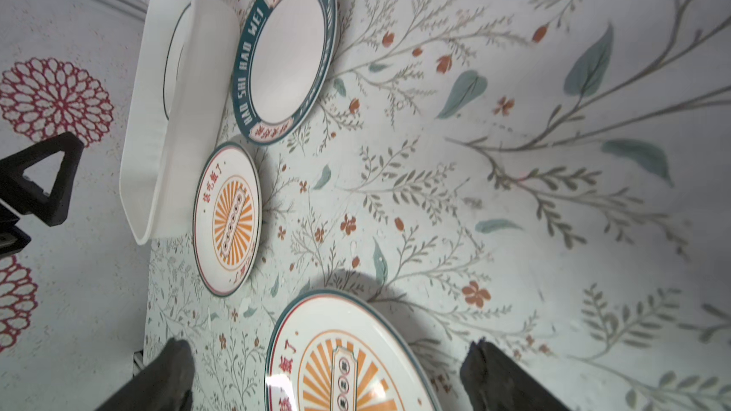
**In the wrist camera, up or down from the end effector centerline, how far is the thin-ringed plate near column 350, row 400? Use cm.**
14.0 down

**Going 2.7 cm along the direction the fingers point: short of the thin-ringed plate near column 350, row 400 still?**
yes

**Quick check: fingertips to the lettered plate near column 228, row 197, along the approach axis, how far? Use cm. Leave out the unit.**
27.3

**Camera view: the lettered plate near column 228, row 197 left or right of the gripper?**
left

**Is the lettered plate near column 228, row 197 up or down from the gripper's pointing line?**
down

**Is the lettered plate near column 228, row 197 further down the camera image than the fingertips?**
no

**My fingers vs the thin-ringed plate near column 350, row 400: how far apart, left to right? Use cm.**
1.3 to the right

